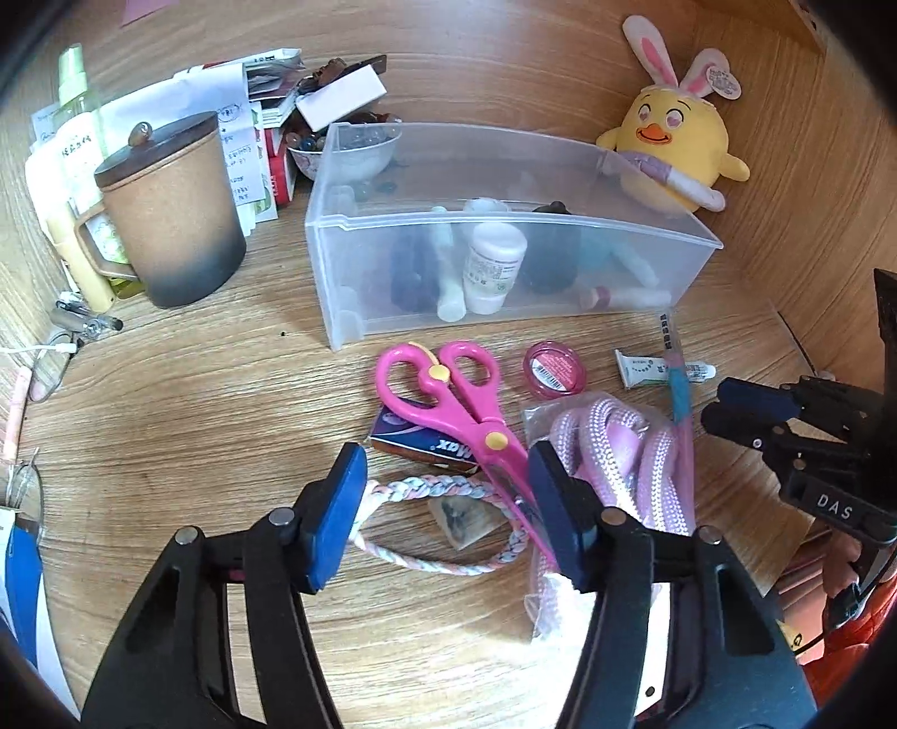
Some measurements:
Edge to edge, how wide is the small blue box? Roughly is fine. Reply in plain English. A gripper closing on the small blue box needs an opening of about 16 mm.
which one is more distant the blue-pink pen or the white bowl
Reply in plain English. Given the blue-pink pen and the white bowl, the farther one from the lens is the white bowl.
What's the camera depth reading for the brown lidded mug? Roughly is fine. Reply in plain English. The z-distance from the camera to the brown lidded mug is 135 mm.
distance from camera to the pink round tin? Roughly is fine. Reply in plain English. Looking through the camera, the pink round tin is about 172 mm away.
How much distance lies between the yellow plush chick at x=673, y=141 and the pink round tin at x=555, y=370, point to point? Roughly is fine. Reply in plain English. Straight-line distance, the yellow plush chick to the pink round tin: 333 mm.
